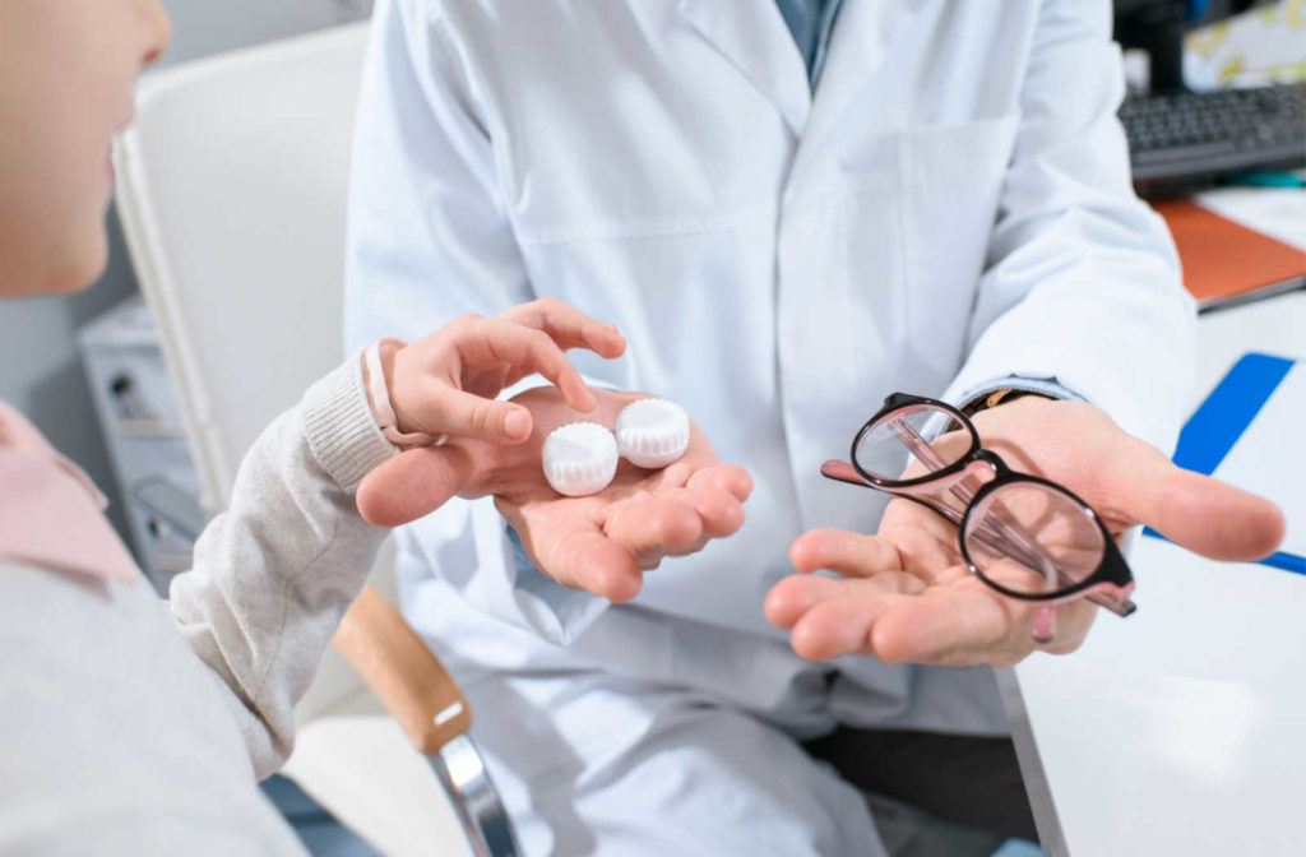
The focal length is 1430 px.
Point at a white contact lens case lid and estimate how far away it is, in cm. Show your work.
Position in the image: (652, 432)
Edge pixels: (616, 436), (689, 427)
Span in the image = √((689 - 616)² + (436 - 427)²) = 74 px
Actual span ≈ 3.0 cm
Distance = focal length × actual span / span in the image = 1430 × 3.0 / 74 = 58.0 cm
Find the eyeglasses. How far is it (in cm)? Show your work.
Position in the image: (989, 505)
Edge pixels: (866, 422), (1135, 607)
Span in the image = √((1135 - 866)² + (607 - 422)²) = 326 px
Actual span ≈ 12.2 cm
Distance = focal length × actual span / span in the image = 1430 × 12.2 / 326 = 53.5 cm
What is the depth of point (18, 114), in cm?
39.2
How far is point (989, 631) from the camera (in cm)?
47.9
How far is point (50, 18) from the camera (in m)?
0.398
